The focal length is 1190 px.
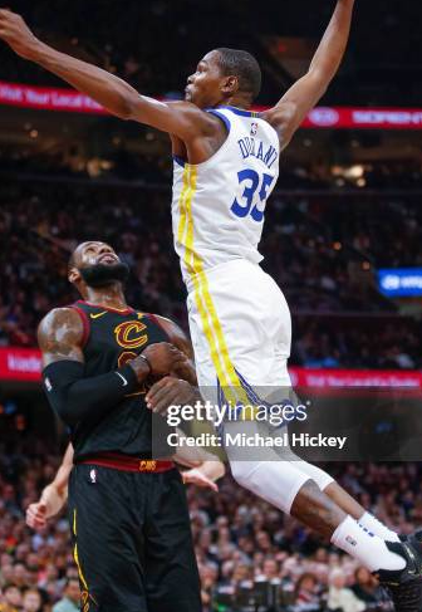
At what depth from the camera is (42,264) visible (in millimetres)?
26871

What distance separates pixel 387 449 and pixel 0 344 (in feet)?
38.3

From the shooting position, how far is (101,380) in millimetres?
5183

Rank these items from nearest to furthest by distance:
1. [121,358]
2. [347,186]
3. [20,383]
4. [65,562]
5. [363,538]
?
[363,538] → [121,358] → [65,562] → [20,383] → [347,186]

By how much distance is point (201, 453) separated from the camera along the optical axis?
19.4 feet

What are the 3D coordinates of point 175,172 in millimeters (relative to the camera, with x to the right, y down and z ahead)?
(-161, -601, 5353)

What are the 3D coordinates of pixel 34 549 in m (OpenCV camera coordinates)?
(-2.45, 3.38, 16.51)

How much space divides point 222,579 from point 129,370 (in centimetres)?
1134

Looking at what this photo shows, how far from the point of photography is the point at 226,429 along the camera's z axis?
4892 mm

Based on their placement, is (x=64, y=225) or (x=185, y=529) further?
(x=64, y=225)

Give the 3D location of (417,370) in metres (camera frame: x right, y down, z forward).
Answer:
(4.68, 1.45, 26.99)

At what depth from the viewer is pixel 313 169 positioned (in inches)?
1412

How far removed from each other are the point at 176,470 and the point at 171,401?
50 cm

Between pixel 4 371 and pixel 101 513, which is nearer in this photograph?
pixel 101 513

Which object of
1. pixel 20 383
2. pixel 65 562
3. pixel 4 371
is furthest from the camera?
pixel 20 383

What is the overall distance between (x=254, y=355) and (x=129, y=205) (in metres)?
26.6

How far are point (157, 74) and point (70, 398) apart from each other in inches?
1081

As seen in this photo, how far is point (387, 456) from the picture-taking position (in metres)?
13.5

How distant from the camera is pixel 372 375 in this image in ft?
85.9

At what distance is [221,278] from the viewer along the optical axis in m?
5.12

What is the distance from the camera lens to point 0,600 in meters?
12.0

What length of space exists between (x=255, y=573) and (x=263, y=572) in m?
0.11

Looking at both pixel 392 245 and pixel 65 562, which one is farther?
pixel 392 245
